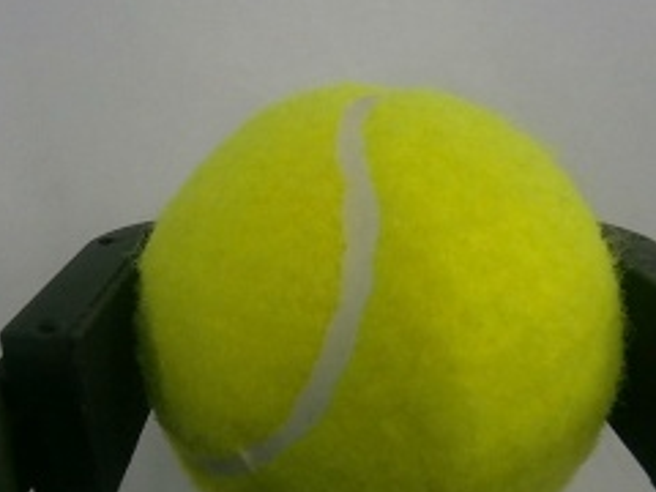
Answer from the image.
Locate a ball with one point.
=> (378,326)
